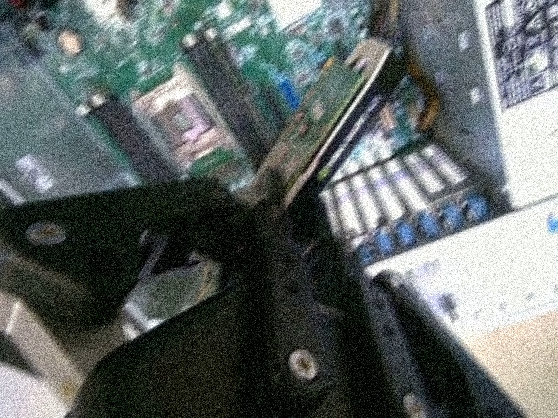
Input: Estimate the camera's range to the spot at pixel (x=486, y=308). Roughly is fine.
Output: 0.55 m, roughly.
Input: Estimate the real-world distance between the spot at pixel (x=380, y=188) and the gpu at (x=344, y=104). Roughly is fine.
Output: My estimate is 0.25 m.
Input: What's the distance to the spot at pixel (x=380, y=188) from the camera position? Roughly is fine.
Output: The spot at pixel (x=380, y=188) sits about 0.35 m away.
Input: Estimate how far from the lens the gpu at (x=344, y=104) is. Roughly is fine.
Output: Close to 0.12 m.
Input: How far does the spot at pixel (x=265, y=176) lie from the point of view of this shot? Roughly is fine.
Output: The spot at pixel (x=265, y=176) sits about 0.14 m away.
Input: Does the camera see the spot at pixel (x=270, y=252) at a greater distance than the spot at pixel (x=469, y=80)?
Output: no
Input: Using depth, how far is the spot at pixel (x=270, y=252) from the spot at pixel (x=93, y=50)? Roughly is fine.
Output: 0.35 m
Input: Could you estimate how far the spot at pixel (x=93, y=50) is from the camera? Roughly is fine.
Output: Depth: 0.33 m.
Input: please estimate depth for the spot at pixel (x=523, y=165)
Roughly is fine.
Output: Roughly 0.24 m.
